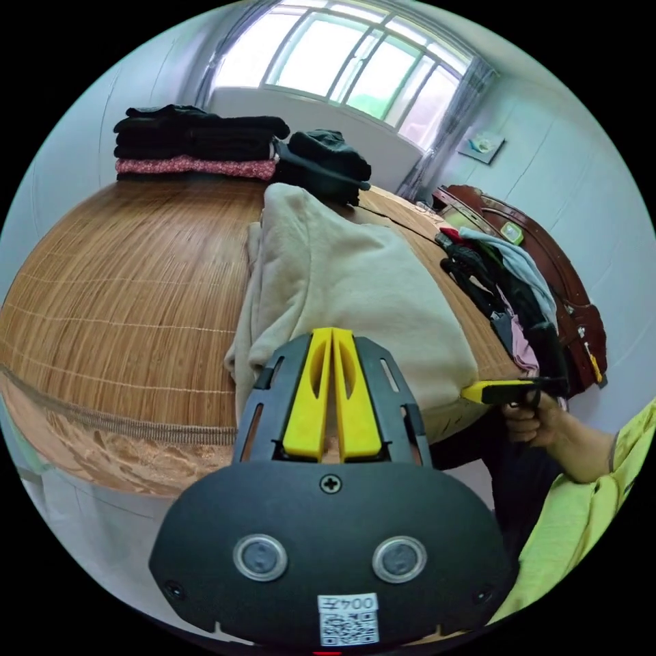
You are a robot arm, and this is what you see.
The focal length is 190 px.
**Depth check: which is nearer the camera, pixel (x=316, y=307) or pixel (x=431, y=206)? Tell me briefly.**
That would be pixel (x=316, y=307).

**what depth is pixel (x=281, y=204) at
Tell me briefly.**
About 23.1 cm from the camera.

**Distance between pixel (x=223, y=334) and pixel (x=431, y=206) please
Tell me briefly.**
Close to 308.1 cm.

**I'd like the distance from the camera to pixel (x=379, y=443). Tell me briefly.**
The depth is 6.3 cm.

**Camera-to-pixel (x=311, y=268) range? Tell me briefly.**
Looks like 22.9 cm.

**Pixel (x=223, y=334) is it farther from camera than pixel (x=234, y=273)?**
nope

